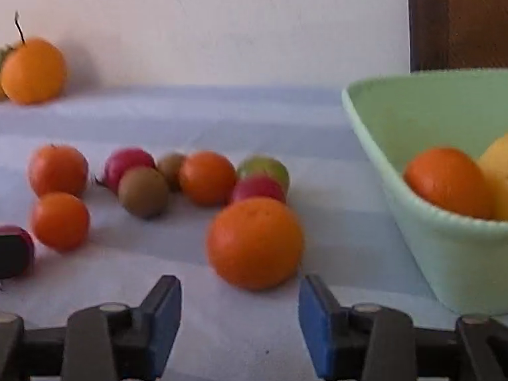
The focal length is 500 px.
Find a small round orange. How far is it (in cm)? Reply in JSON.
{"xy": [254, 245], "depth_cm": 19.6}
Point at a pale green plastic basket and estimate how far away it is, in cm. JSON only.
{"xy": [479, 266], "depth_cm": 14.9}
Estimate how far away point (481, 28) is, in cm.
40.5
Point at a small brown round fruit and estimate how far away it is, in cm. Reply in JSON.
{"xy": [143, 191], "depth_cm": 26.5}
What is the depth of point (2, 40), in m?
0.630
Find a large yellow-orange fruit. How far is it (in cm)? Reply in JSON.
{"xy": [33, 72], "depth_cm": 52.2}
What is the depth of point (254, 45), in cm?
51.3
